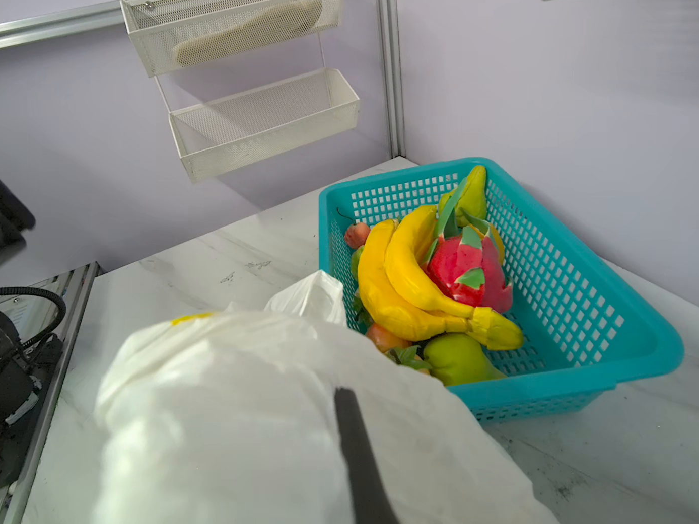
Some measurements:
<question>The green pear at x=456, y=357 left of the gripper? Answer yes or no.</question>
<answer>no</answer>
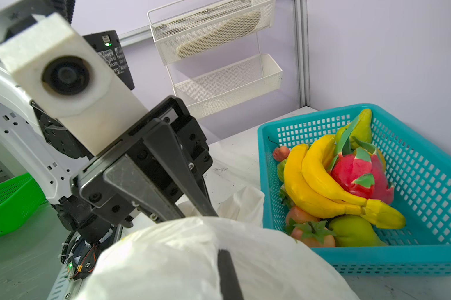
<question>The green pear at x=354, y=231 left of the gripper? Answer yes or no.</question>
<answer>no</answer>
